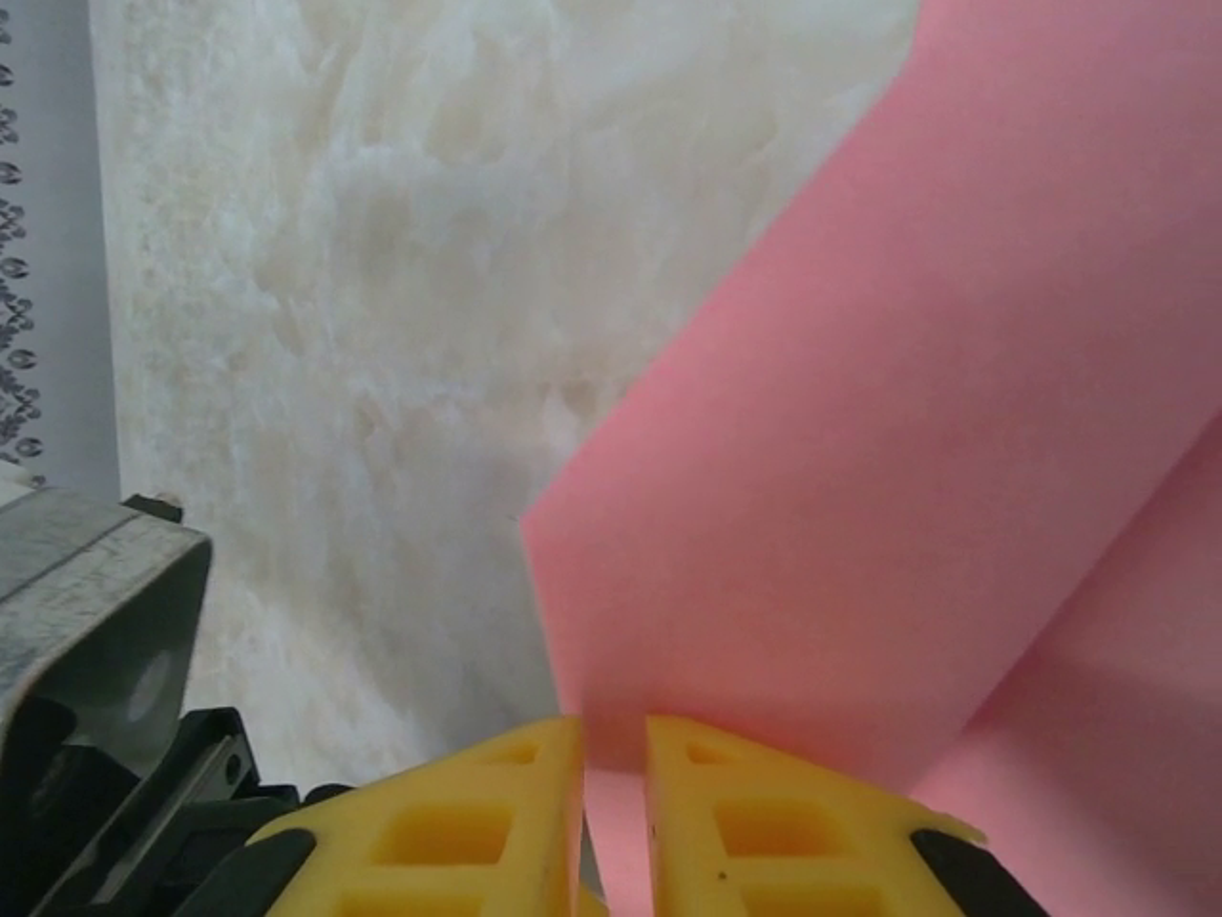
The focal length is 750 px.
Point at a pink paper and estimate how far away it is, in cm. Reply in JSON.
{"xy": [854, 488], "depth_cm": 9.3}
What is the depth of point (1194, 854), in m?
0.081
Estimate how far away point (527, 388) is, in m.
0.159
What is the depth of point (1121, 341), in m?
0.079
